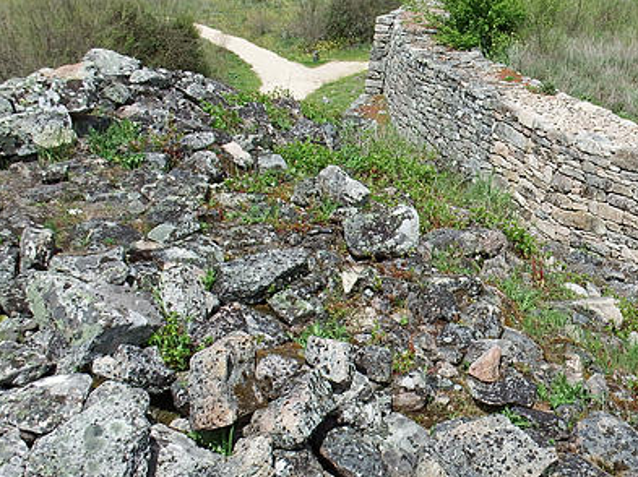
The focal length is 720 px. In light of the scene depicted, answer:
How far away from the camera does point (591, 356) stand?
181 inches

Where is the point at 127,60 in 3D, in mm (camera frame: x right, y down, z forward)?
(-1951, -1861, 7717)

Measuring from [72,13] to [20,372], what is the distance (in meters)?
8.93

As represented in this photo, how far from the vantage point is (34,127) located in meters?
6.30

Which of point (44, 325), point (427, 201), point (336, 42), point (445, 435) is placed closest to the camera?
point (445, 435)

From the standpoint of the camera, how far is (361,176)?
6.57m

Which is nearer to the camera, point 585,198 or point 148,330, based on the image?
point 148,330

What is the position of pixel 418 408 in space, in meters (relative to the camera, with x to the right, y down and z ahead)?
(0.55, 0.91, 3.95)

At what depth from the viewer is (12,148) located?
625cm

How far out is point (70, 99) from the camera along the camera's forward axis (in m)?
6.68

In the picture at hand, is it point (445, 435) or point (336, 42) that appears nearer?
point (445, 435)

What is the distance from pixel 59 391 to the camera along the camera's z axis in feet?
12.1

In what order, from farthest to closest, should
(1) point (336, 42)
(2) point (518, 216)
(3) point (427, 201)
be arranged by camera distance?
(1) point (336, 42) → (2) point (518, 216) → (3) point (427, 201)

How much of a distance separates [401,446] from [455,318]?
47.4 inches

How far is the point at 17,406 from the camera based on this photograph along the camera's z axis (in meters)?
3.67

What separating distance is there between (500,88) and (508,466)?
553cm

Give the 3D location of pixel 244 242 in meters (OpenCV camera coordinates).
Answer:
(-0.50, 0.02, 5.19)

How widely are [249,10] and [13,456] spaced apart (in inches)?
741

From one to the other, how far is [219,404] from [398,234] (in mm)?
2094

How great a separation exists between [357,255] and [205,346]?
1484 millimetres

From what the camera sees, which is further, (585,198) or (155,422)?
(585,198)

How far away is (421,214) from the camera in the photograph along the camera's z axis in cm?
594

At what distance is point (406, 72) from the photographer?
10437mm
